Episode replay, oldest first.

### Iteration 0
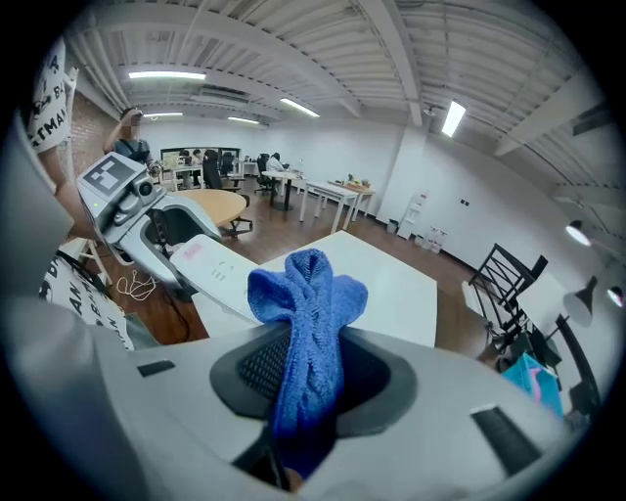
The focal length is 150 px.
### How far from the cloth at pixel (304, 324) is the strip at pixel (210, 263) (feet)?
0.4 feet.


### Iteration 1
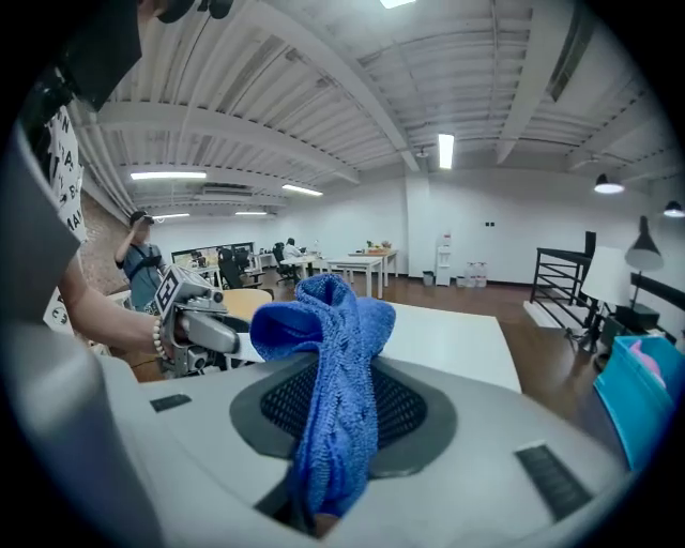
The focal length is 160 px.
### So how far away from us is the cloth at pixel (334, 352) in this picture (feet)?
0.3 feet.

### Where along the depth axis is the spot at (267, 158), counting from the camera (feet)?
9.3 feet.

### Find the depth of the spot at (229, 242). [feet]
17.3 feet.

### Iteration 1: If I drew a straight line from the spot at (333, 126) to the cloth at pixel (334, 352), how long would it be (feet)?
10.5 feet.

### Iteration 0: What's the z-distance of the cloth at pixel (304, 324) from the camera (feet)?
0.3 feet.


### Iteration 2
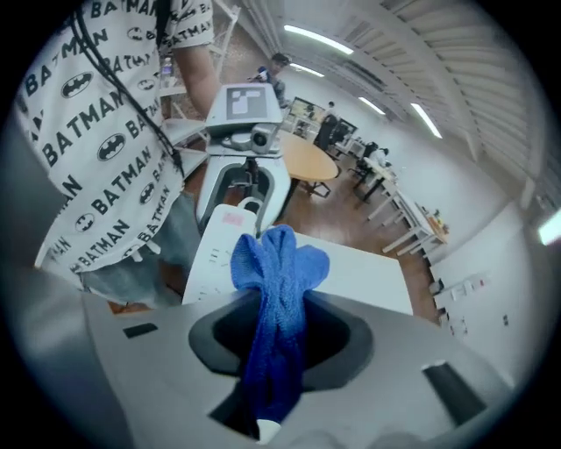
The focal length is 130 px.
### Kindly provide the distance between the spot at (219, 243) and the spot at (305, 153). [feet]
3.8 feet.

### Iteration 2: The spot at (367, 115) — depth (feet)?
13.1 feet.

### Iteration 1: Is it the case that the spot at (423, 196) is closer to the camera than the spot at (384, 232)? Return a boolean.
True

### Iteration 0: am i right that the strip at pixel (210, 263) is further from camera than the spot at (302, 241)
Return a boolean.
False

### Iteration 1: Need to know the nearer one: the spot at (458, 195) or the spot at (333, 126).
The spot at (333, 126).

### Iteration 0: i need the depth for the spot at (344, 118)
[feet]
11.0 feet.

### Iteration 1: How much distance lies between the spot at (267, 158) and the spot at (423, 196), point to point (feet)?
11.8 feet.

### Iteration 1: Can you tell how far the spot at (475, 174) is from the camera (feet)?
8.7 feet.

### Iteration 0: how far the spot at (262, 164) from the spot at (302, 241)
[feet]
9.7 feet.

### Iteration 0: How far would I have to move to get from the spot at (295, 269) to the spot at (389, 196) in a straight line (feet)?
13.0 feet.

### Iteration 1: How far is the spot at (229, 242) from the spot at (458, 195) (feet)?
23.9 feet.

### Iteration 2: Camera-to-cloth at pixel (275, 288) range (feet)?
0.3 feet.

